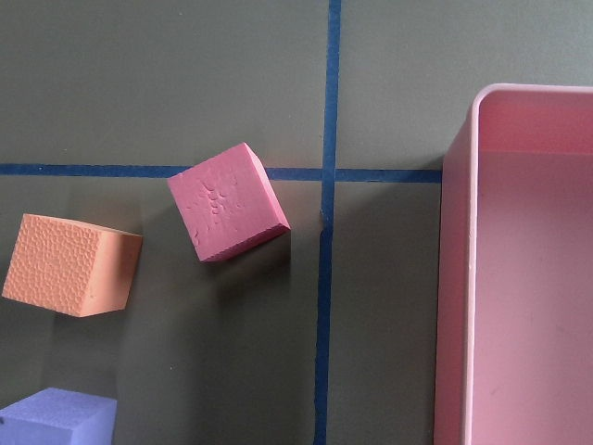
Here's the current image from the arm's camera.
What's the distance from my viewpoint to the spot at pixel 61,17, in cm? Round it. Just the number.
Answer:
38
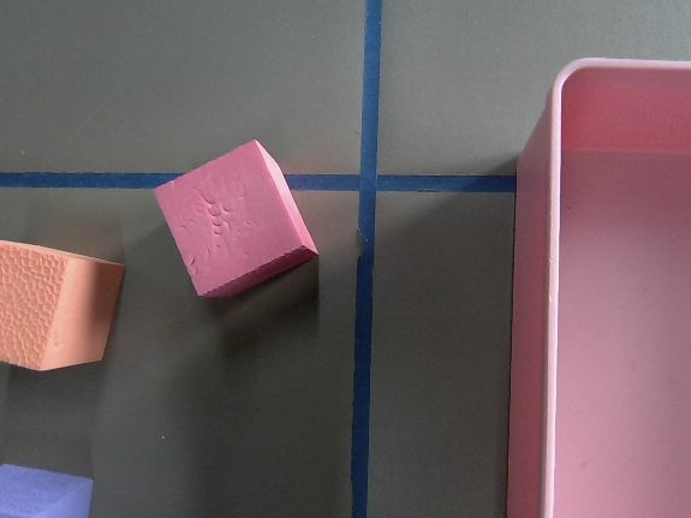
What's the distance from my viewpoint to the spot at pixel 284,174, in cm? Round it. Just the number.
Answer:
34
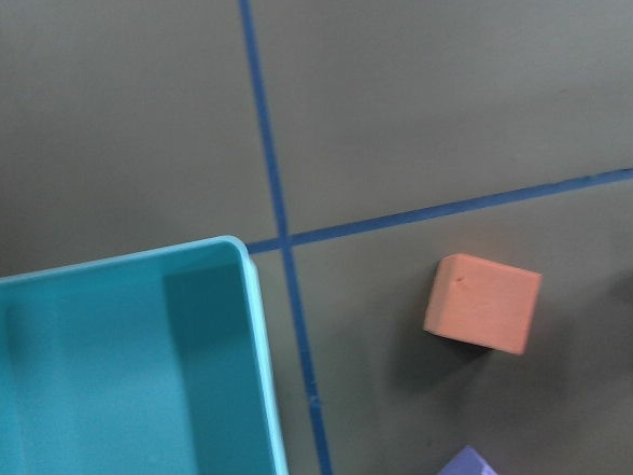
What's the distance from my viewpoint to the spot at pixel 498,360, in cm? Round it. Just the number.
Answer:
42
